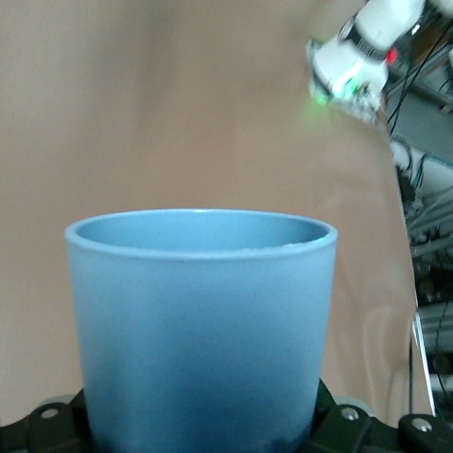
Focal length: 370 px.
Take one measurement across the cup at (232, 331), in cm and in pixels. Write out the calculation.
True span ≈ 6.5 cm
Edges: (77, 331), (326, 331)
Span in the image = 326 − 77 = 249 px
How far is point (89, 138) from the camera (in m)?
0.596
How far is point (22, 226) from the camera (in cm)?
50.2
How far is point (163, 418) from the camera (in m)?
0.084
